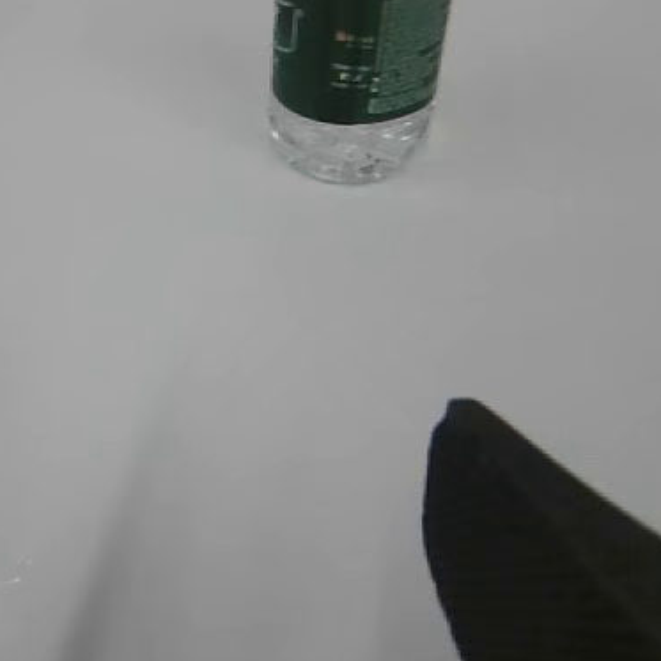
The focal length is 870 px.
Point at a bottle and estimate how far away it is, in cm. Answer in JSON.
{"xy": [360, 25], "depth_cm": 27.0}
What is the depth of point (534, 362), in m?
0.251
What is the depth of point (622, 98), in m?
0.349
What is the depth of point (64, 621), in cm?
19.6
